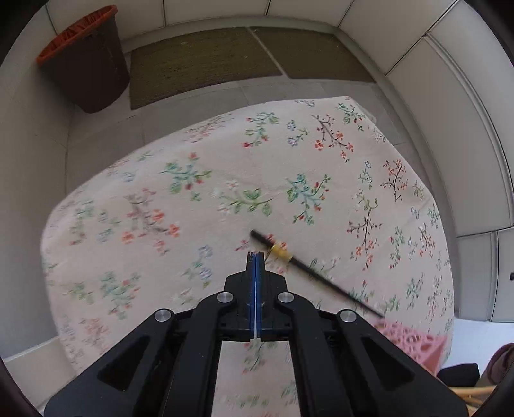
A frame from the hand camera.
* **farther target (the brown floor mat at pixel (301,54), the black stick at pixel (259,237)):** brown floor mat
